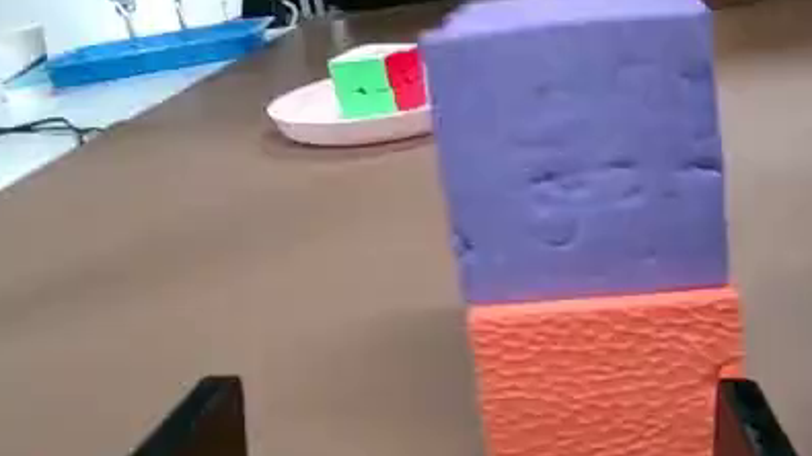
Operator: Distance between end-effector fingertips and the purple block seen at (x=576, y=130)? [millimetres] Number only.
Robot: 55
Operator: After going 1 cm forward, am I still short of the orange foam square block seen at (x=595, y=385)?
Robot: Yes
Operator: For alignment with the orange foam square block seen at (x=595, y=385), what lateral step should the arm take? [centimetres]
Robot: right: 2
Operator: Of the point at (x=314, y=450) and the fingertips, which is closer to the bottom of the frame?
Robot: The point at (x=314, y=450)
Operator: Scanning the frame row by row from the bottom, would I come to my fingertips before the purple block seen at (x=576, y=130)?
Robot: Yes
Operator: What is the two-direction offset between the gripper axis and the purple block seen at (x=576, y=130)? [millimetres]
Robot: right: 18, then up: 49
